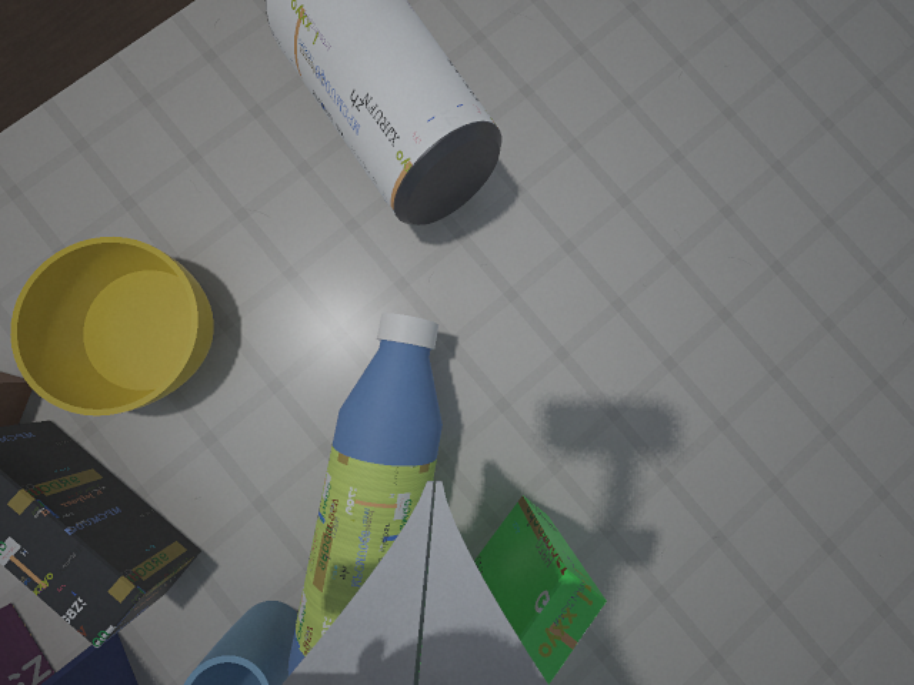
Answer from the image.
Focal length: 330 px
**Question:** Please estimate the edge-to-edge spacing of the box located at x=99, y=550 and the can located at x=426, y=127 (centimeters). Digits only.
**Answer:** 21

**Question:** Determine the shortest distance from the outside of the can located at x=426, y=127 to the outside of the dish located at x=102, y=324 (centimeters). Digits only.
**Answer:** 11

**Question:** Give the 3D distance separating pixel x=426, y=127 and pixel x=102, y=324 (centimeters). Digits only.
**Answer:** 21

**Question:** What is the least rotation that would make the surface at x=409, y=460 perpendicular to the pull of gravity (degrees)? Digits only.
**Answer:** 32

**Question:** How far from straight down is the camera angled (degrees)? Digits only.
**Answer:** 5

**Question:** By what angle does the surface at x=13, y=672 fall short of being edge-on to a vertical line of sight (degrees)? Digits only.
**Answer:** 0

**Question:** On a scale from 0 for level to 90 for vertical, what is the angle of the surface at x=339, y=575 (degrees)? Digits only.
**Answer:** 14

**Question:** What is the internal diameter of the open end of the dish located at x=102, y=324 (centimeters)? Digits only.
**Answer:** 9

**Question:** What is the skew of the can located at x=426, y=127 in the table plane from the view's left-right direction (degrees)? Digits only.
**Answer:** 56

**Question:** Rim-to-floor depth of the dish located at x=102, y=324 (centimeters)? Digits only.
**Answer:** 2

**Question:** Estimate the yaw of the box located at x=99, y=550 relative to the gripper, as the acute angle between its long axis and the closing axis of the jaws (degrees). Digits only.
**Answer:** 39

